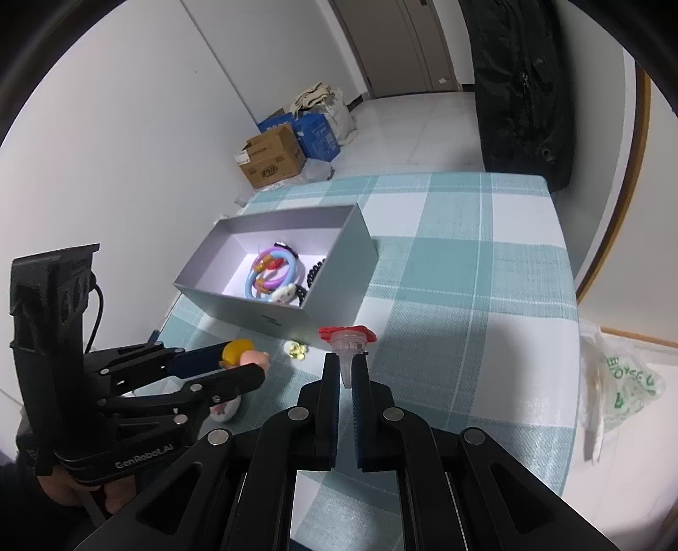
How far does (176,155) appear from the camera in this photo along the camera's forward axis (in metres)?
0.82

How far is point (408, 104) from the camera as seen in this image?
164.0 cm

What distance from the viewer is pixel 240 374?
0.471ft

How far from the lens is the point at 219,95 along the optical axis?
88.9 cm

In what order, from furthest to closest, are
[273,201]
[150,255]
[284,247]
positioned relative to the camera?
1. [150,255]
2. [273,201]
3. [284,247]

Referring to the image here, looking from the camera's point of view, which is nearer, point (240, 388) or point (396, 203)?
point (240, 388)

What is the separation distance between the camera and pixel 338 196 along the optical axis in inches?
12.78

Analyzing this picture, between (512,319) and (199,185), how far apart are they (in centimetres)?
123.7

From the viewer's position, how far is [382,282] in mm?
217

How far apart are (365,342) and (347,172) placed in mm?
1245

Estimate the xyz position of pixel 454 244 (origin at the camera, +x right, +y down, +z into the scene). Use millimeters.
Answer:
(96, -44, 213)

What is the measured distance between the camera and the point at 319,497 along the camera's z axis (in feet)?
0.43

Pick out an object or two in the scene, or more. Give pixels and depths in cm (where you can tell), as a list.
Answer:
- plastic bag (619, 382)
- grey open box (331, 293): 17.0 cm
- small yellow trinket (297, 349): 20.0 cm

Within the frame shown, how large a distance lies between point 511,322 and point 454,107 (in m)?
1.94

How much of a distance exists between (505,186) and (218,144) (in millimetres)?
1246

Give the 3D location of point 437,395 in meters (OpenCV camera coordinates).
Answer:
(0.058, 0.064, 0.149)

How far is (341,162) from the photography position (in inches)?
51.34

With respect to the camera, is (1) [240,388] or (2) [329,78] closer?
(1) [240,388]
